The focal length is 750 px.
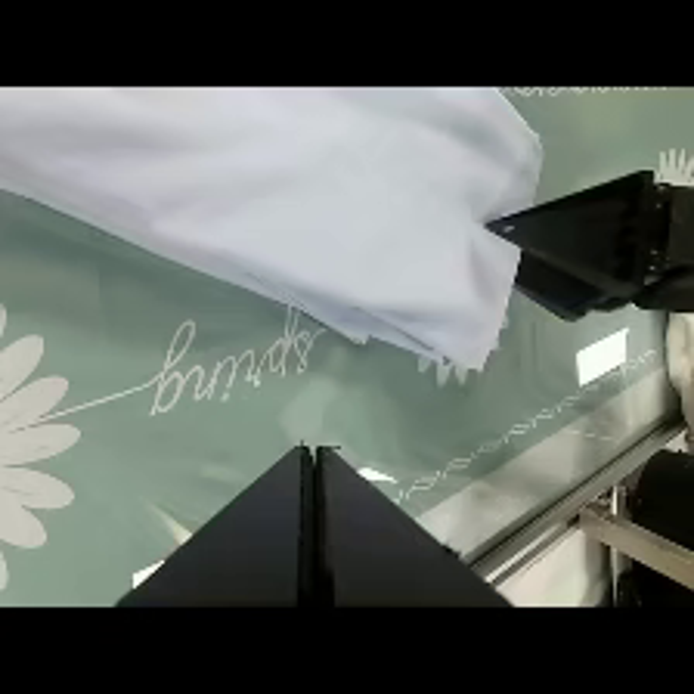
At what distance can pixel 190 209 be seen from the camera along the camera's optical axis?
31.6 cm

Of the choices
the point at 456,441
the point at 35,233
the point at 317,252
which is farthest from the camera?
the point at 456,441

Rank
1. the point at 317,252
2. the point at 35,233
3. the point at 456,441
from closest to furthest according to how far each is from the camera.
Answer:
the point at 35,233
the point at 317,252
the point at 456,441

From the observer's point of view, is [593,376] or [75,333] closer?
[75,333]

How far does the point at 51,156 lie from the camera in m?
0.274

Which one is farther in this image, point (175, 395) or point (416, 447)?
point (416, 447)

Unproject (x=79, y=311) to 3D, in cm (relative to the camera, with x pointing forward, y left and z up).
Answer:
(28.8, 9.5, 1.8)

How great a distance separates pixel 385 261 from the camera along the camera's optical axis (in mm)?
378

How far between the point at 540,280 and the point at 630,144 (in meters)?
0.256

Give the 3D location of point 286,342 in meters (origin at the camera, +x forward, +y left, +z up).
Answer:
(0.362, 0.018, 0.008)

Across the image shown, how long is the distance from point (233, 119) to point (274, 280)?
7.4 centimetres

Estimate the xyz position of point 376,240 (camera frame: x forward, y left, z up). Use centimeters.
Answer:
(37.6, -2.7, 6.0)

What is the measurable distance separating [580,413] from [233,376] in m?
0.336

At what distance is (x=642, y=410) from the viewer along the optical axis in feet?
2.136

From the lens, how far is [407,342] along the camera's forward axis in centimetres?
42.2

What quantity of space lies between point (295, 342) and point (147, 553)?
0.393ft

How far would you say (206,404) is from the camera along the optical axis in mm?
333

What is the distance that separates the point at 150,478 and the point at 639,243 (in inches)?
9.91

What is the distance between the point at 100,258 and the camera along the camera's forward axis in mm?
292

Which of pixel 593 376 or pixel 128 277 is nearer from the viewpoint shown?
pixel 128 277

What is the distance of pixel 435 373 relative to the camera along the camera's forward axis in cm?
44.4

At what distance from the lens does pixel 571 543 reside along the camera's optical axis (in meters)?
0.567

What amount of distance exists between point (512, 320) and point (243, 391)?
0.738 ft
